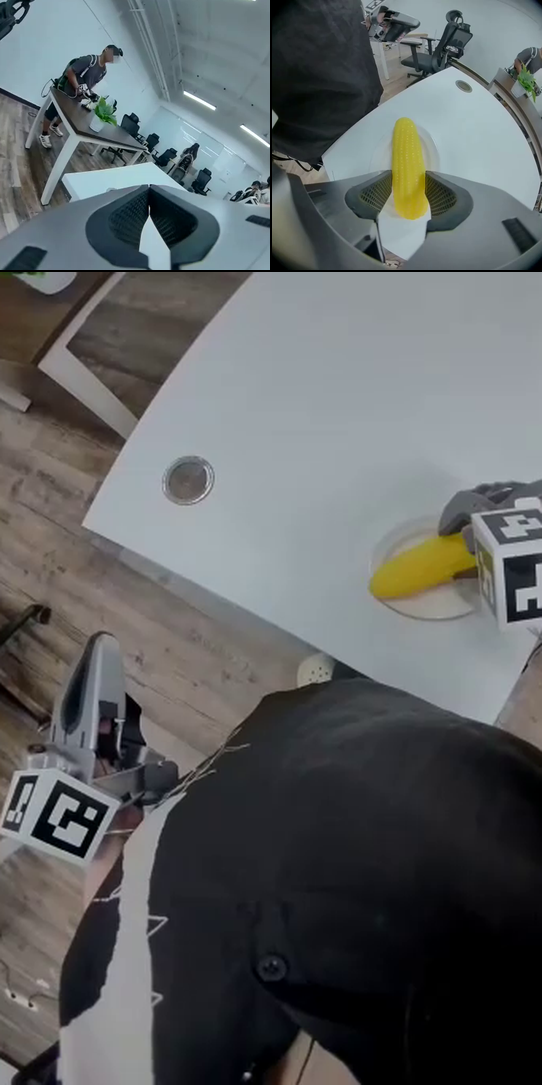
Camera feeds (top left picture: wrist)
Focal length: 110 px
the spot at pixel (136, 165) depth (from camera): 0.72 metres.
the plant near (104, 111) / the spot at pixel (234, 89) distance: 4.03 metres.
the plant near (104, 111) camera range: 0.73 metres.
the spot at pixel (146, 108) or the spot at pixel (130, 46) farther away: The spot at pixel (146, 108).
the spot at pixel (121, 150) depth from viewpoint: 2.65 metres.
